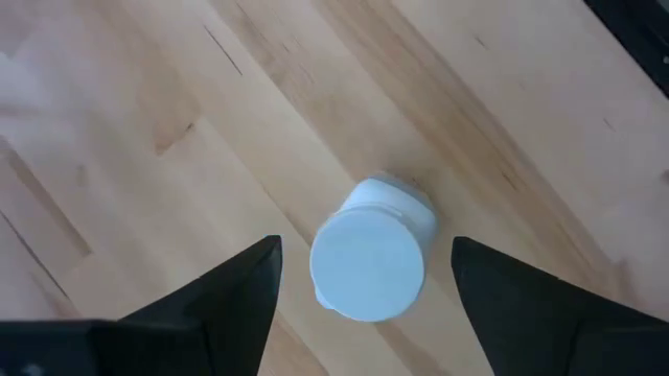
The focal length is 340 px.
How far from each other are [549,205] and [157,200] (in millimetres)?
213

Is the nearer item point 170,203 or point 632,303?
point 632,303

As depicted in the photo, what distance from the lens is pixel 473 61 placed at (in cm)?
15.1

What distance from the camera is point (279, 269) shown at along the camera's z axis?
0.102m

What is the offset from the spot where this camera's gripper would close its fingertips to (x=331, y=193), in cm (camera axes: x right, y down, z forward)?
(-1.3, -1.8, 6.8)

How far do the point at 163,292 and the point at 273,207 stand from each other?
9.7cm

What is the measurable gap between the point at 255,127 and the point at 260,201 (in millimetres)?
40

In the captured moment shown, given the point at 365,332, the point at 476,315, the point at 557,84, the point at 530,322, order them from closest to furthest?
the point at 530,322, the point at 476,315, the point at 557,84, the point at 365,332

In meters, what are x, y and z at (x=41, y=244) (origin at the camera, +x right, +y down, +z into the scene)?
(-0.206, 0.038, 0.233)

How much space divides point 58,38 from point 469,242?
0.270 m

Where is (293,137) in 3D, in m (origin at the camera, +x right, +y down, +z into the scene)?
(-0.023, -0.028, 0.178)

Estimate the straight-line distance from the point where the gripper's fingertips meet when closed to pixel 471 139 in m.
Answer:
0.083

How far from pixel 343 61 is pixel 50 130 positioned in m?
0.203

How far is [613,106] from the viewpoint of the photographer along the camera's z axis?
0.463 ft

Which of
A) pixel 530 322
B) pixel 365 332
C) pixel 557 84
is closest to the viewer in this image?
pixel 530 322

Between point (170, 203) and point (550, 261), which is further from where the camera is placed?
point (170, 203)

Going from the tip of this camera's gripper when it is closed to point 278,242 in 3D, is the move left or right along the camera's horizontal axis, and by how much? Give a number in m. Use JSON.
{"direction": "left", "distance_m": 0.028}

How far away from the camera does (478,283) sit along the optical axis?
3.52 inches

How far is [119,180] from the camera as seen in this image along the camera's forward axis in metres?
0.210

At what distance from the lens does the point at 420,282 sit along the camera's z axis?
8.4 centimetres

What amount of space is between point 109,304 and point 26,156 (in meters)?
0.117

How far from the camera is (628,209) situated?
14.5 centimetres

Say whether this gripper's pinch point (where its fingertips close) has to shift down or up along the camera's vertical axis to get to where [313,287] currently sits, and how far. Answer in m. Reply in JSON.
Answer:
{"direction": "down", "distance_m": 0.035}

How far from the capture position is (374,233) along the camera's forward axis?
8.7 centimetres

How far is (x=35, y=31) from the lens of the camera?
8.54 inches

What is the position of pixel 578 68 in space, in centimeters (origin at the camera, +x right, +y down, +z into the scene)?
(10.2, -5.2, 14.2)

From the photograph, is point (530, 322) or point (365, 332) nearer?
point (530, 322)
